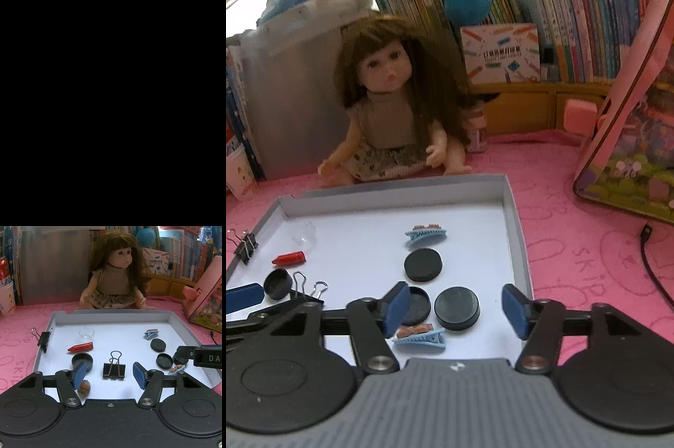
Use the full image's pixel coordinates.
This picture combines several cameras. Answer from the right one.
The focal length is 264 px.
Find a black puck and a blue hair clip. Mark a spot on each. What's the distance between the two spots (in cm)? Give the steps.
Black puck: at (457, 308), depth ≈ 18.5 cm
Blue hair clip: at (419, 338), depth ≈ 16.7 cm
Difference across the image ≈ 3.1 cm
Depth difference = 18.5 − 16.7 = 1.8 cm
Total distance = √(difference across the image² + depth difference²) = √(3.1² + 1.8²) = 3.6 cm
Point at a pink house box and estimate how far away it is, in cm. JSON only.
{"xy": [654, 140], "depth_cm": 20.0}
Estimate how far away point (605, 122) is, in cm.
22.7
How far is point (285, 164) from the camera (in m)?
0.415
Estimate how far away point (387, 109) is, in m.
0.309
